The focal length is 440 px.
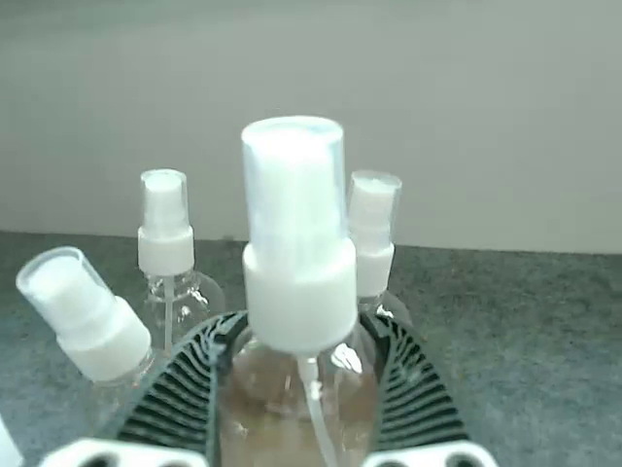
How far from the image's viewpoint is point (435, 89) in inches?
12.32

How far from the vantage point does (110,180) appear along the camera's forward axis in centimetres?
44.5

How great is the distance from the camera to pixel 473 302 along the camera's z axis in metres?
0.31

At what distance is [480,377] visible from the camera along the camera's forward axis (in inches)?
9.81

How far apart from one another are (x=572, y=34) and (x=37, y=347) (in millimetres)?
423

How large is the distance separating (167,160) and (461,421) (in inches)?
15.19

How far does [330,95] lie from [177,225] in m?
0.20

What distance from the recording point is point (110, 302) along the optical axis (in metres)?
0.13

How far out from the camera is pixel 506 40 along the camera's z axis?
0.29 metres

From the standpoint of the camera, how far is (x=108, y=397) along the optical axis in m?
0.14

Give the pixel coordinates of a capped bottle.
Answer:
[296,253]

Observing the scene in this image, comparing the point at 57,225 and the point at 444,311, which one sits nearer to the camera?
the point at 444,311

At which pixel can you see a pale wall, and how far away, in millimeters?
(437, 97), 316 millimeters

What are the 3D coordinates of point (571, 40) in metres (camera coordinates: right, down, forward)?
(0.157, -0.122, 0.275)

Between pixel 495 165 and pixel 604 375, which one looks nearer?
pixel 604 375

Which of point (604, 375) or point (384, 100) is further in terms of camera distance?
point (384, 100)

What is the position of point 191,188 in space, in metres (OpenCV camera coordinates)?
(-0.125, -0.044, 0.419)

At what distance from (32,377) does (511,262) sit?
35.3cm

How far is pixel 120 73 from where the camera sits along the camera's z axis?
380 mm
